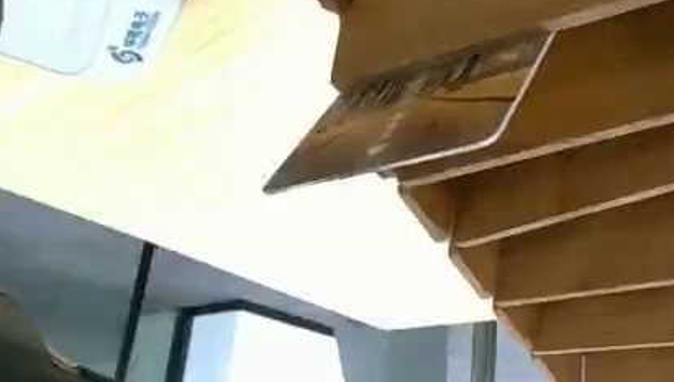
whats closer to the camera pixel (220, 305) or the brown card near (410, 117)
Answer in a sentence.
Of pixel (220, 305) and the brown card near (410, 117), the camera is closer to the brown card near (410, 117).

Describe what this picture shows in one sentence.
A tilted view shows a row of brown, wood-like slats with a thin, glossy card-like panel sticking out, beside a bright, pale tabletop with a white item bearing a dark logo.

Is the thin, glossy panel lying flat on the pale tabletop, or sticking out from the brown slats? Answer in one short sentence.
It is sticking out from the brown slats.

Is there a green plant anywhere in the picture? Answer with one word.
No

